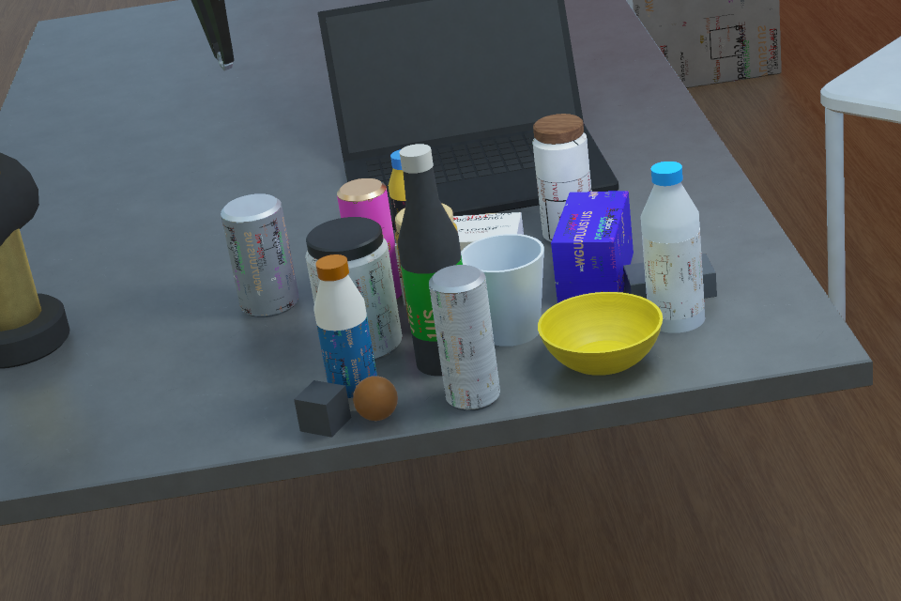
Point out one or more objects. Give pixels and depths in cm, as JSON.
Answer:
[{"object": "can", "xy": [465, 337], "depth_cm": 150.1}]

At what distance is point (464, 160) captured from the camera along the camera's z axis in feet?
6.744

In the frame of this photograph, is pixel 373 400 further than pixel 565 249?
No

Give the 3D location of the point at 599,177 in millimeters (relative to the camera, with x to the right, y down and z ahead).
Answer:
(180, -148, 1956)

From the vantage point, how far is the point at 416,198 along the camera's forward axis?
1.534 meters

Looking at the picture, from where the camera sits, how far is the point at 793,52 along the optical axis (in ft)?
13.187

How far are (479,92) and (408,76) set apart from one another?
0.094 metres

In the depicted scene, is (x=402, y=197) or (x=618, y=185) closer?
(x=402, y=197)

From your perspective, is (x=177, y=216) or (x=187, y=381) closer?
(x=187, y=381)

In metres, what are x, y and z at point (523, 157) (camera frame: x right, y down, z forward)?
(0.092, -0.181, 2.042)

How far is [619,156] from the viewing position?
2.037 meters

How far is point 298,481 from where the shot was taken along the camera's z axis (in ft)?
8.493

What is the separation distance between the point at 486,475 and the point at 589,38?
0.696m

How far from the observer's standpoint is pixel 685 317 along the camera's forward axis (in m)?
1.618

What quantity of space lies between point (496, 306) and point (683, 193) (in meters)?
0.216

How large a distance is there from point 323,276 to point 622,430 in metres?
1.180

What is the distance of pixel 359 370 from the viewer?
61.11 inches

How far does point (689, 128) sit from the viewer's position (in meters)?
2.089
